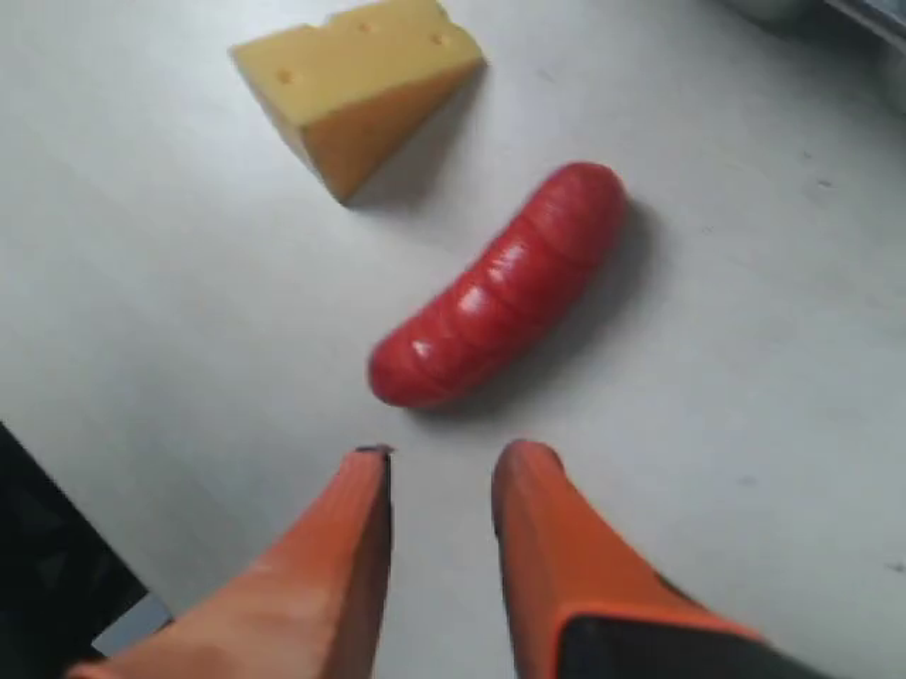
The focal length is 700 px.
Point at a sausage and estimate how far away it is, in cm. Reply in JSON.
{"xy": [503, 283], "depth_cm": 18.6}
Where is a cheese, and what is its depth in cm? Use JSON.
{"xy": [356, 85], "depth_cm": 19.9}
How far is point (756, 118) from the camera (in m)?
0.195
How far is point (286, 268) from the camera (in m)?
0.239
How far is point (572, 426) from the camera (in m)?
0.204
